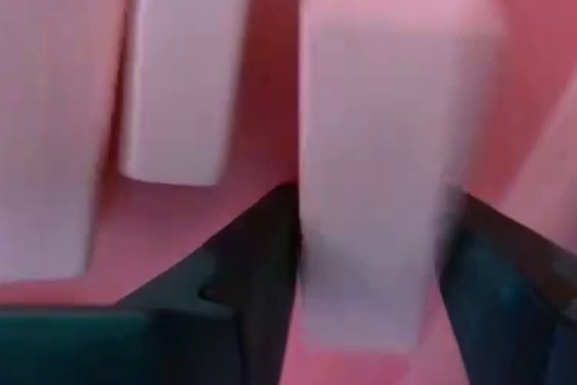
> What up/down adjustment of the end effector, in its own frame, centers it on the pink block at x=390, y=148? Roughly is fine.
Up: 1 in
> how far away is the pink block at x=390, y=148 from the camera in this shot
Roughly is fine.
About 3 in
